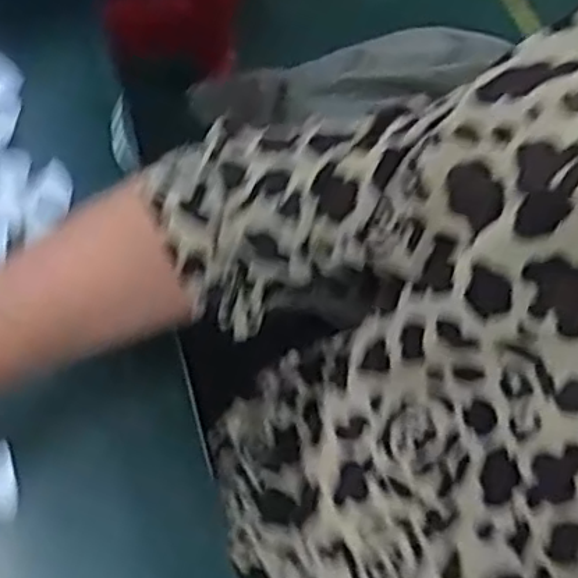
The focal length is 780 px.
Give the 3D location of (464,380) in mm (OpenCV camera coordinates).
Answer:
(58, 31, 290)

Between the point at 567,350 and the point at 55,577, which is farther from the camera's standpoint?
the point at 55,577

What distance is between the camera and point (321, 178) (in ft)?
1.16

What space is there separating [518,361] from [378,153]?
0.10 meters

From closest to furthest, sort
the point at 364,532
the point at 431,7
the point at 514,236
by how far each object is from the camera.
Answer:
1. the point at 514,236
2. the point at 364,532
3. the point at 431,7

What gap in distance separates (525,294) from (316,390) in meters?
0.23

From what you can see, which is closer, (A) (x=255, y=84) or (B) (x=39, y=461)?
(B) (x=39, y=461)

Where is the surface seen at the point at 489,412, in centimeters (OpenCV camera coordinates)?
(6.4, 4.1, 28.4)

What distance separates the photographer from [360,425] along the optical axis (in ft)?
1.04

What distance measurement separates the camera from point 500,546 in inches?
10.44

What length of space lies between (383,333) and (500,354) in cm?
4.7

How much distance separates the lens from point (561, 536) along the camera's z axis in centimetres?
25.3

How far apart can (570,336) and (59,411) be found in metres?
0.27

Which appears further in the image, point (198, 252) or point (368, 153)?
point (198, 252)

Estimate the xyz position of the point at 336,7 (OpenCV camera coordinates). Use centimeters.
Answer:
(8.9, -58.7, 165.6)

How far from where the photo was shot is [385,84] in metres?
1.13

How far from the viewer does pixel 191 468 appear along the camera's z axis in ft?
1.42

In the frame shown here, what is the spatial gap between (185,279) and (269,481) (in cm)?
13.6

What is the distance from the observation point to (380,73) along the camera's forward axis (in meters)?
1.14

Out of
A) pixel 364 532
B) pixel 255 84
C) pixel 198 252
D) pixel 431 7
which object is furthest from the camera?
pixel 431 7

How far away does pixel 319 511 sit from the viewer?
32.1cm

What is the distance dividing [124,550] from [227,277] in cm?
15.6

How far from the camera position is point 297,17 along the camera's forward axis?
1666mm
